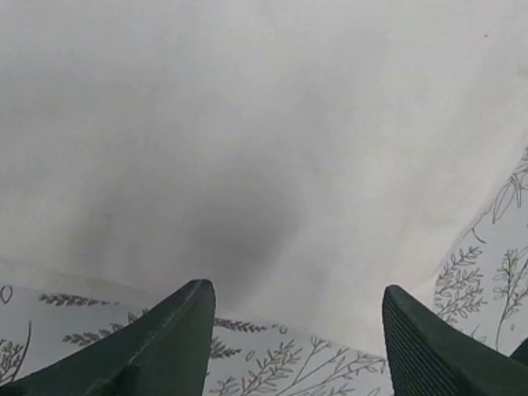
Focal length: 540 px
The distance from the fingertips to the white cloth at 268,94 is 5.7 cm.
